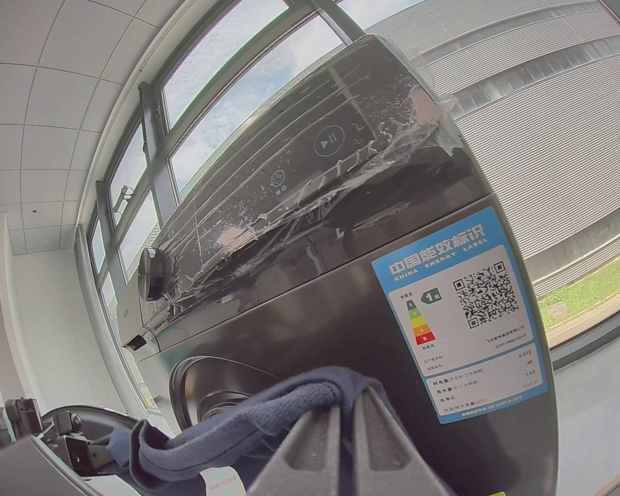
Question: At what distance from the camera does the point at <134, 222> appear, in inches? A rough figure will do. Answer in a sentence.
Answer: Along the camera's viewing axis, the point at <134, 222> is 78 in out.

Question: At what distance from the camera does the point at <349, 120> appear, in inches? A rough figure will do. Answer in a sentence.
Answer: Along the camera's viewing axis, the point at <349, 120> is 4 in out.

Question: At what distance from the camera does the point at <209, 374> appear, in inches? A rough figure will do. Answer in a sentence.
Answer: Along the camera's viewing axis, the point at <209, 374> is 9 in out.

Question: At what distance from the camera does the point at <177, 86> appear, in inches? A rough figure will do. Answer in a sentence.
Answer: Along the camera's viewing axis, the point at <177, 86> is 60 in out.

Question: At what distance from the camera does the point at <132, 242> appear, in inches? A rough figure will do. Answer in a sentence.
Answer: Along the camera's viewing axis, the point at <132, 242> is 81 in out.

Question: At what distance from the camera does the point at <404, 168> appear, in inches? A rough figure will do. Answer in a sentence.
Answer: Along the camera's viewing axis, the point at <404, 168> is 4 in out.

